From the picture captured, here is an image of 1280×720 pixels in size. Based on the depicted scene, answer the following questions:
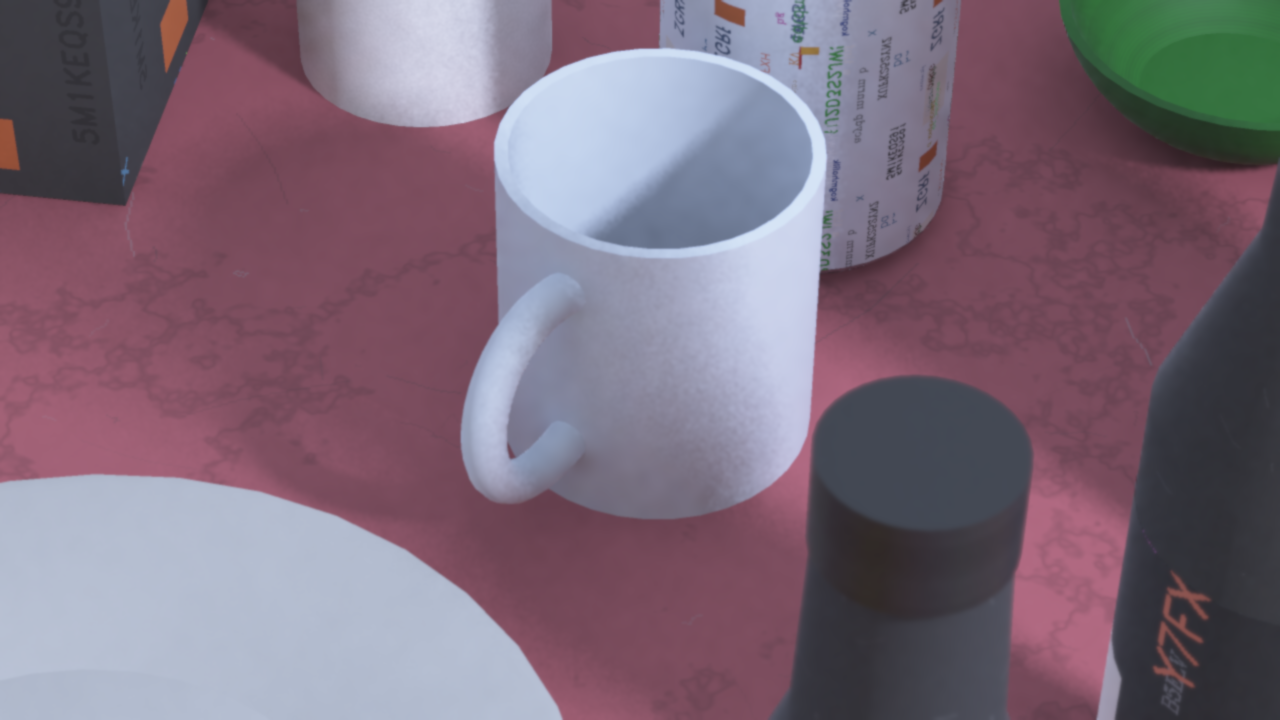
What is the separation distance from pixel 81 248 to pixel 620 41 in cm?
16.3

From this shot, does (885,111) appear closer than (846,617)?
No

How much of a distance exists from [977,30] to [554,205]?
17.7cm

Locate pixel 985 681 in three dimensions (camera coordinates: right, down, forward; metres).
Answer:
(0.048, 0.045, 0.448)

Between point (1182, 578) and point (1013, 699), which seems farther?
point (1013, 699)

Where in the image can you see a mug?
(642,330)

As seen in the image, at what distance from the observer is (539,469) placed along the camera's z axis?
0.722 m

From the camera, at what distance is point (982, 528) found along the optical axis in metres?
0.424

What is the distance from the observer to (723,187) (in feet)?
2.509

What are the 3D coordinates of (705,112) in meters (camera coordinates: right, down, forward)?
(0.015, -0.058, 0.752)

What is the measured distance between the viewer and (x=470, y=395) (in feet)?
2.267

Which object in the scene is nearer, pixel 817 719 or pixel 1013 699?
pixel 817 719

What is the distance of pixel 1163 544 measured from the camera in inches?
22.67

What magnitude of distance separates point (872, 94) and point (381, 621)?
0.584 feet

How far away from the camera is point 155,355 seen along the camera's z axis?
0.785 m

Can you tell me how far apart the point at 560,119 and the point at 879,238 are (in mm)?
101

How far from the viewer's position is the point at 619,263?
693 mm

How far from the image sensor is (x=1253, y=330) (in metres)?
0.546
